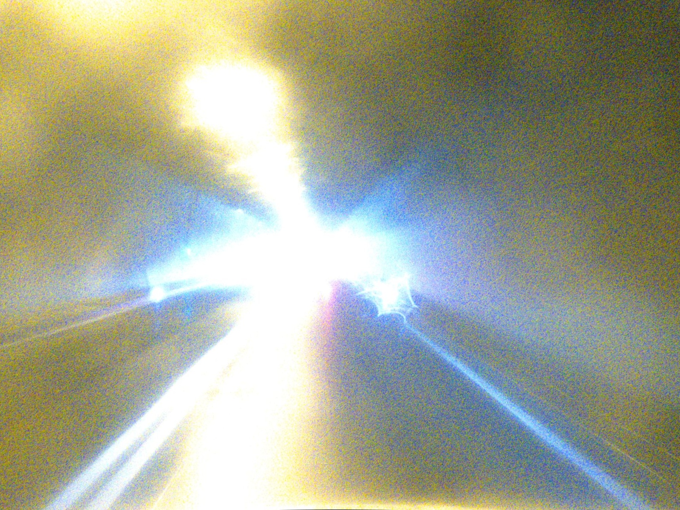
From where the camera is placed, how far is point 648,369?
24.6ft

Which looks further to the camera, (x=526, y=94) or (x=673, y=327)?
(x=526, y=94)

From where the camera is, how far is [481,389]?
839 centimetres

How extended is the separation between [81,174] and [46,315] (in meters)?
4.36

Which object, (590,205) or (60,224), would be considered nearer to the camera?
(590,205)

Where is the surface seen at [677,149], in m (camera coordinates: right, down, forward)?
(3.54, -1.06, 7.23)

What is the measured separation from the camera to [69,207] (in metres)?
18.5

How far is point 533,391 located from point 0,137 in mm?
11551

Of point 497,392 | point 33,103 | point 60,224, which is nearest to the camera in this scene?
point 497,392

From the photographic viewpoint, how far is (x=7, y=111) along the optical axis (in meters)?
13.8

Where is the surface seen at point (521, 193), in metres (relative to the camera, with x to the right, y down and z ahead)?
(3.41, -1.10, 12.90)

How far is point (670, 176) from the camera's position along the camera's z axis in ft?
24.1

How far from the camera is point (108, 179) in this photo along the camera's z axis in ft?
67.9

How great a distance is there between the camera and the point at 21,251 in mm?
15284

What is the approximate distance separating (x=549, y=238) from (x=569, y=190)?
132 cm

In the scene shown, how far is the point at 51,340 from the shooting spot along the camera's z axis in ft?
41.4

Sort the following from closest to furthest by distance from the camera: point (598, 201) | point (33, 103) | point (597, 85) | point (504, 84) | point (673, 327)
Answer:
point (673, 327)
point (597, 85)
point (598, 201)
point (504, 84)
point (33, 103)

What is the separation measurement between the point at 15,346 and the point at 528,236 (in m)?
8.98

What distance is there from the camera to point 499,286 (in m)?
13.9

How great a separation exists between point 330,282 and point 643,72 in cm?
2997

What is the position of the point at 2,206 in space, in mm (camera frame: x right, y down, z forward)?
(-7007, -956, 14195)

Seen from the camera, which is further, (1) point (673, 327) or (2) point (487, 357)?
(2) point (487, 357)

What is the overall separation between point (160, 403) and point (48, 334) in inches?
264
